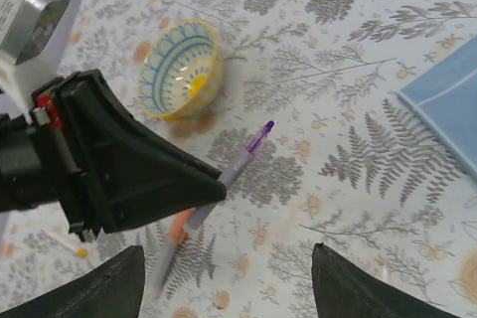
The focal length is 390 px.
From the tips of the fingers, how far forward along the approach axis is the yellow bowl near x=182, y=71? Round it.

Around 15 in.

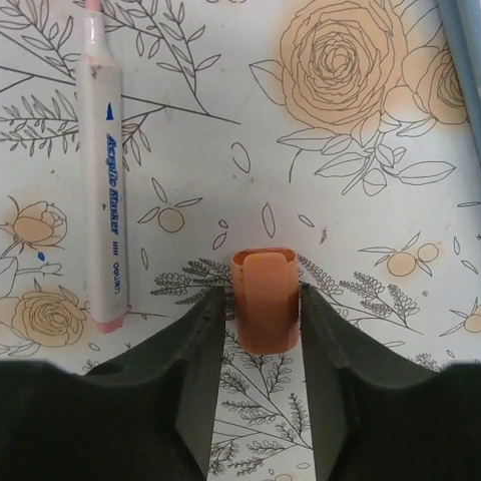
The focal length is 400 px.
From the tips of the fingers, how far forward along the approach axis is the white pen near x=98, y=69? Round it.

Around 1 in.

